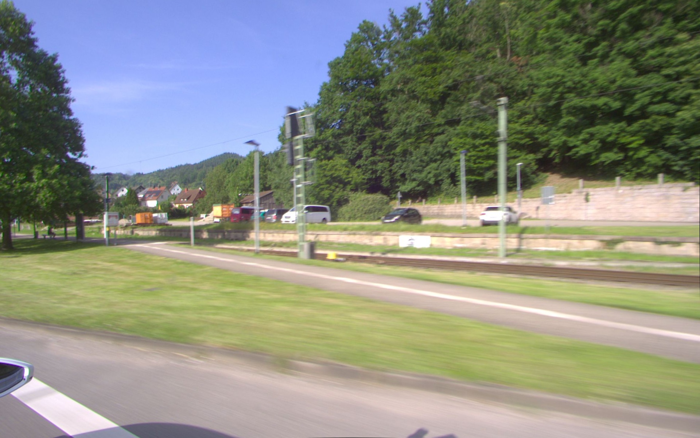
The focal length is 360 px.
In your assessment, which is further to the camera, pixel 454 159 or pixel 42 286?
pixel 454 159

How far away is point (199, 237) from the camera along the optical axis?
3758cm

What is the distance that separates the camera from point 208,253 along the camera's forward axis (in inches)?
636

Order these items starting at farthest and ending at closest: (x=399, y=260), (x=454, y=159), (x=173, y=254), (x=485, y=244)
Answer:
(x=454, y=159), (x=485, y=244), (x=399, y=260), (x=173, y=254)

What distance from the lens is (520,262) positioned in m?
16.4

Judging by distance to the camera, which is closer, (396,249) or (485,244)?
(485,244)

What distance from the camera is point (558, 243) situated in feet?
60.7

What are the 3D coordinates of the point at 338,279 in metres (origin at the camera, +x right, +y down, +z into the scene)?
(-0.31, 1.31, 9.11)

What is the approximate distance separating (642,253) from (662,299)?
11490mm

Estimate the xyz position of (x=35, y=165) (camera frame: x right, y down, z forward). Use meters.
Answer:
(-18.87, -3.48, 21.42)

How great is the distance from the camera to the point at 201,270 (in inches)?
431

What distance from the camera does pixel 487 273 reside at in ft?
44.4

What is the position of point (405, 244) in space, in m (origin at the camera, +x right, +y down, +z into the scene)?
(3.62, 1.16, 23.62)

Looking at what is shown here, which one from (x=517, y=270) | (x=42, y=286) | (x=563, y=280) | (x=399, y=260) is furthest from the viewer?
(x=399, y=260)

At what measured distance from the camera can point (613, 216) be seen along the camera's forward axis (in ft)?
109

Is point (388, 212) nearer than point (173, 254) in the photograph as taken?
No

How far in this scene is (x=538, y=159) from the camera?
49.8 meters

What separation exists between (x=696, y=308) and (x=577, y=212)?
33.6 metres

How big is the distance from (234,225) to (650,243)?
102 ft

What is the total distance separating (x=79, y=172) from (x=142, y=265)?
1742 cm

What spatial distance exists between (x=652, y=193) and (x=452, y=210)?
2090cm

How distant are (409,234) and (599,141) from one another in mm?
25860

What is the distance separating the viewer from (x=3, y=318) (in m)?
5.61
